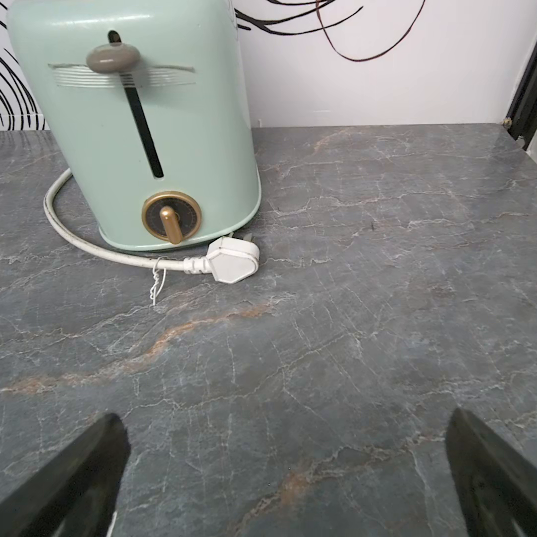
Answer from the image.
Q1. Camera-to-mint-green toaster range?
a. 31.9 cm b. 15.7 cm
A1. b

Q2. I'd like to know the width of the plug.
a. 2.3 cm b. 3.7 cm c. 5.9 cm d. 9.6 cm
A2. b

